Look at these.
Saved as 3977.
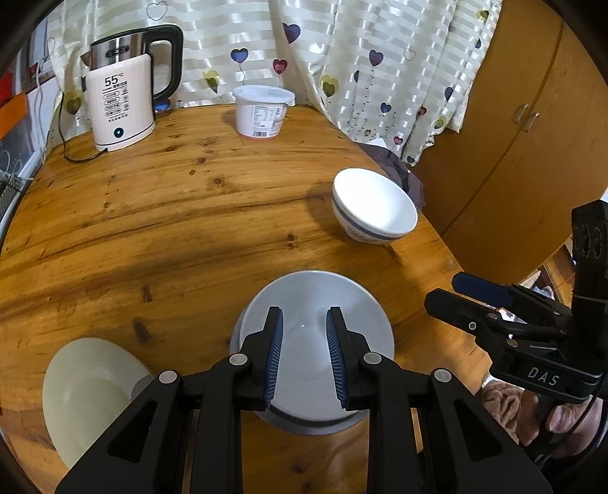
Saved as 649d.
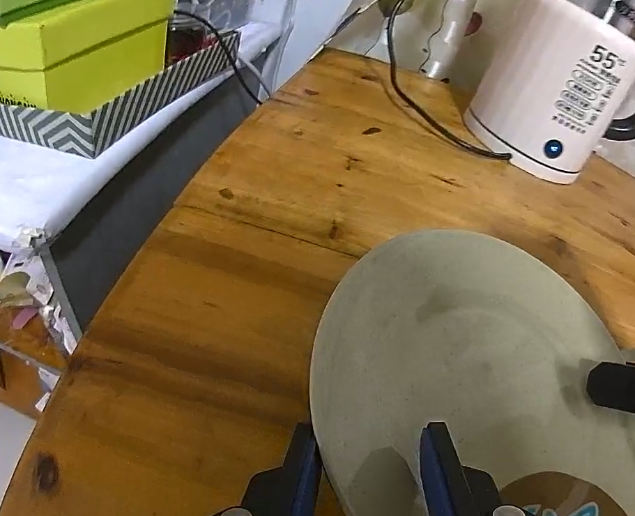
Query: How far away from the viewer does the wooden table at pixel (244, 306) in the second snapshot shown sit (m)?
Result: 0.21
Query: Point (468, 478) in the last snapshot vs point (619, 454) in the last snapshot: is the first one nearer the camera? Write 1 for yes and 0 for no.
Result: 1
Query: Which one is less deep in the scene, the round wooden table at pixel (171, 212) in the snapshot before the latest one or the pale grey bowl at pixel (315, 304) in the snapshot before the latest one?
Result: pale grey bowl
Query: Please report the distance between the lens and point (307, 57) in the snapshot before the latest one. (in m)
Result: 0.43
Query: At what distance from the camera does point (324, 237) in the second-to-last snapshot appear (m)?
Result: 0.29
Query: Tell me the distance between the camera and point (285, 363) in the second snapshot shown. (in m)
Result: 0.19
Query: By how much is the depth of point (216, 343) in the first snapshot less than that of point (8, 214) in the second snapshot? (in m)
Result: 0.04
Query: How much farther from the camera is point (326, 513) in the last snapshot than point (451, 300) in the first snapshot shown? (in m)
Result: 0.02
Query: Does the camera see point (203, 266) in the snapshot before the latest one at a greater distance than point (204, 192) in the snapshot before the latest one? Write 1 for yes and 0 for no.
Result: 0
